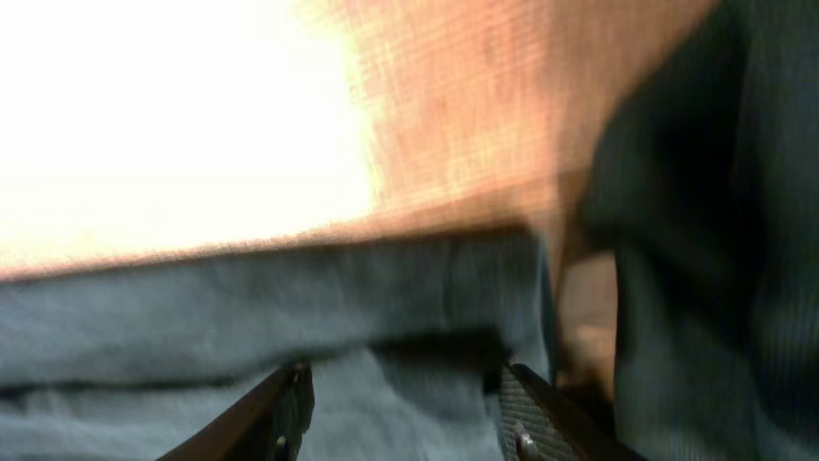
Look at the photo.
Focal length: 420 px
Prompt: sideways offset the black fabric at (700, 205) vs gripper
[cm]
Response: right 5.4 centimetres

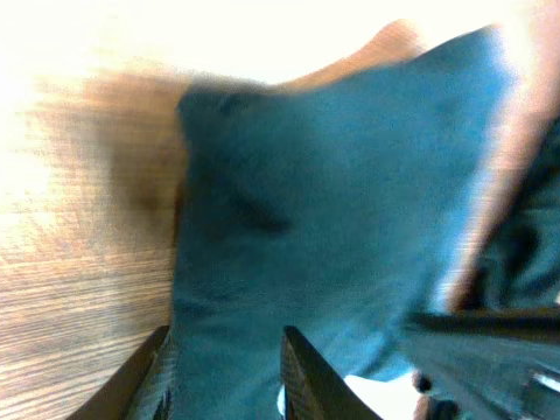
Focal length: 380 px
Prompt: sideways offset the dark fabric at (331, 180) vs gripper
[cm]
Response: right 5.0 centimetres

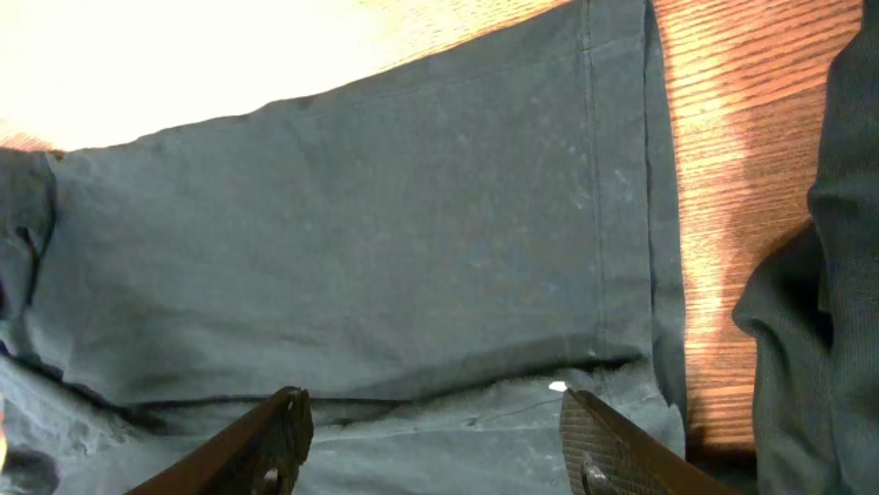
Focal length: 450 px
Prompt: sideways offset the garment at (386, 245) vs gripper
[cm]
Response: left 2.7 centimetres

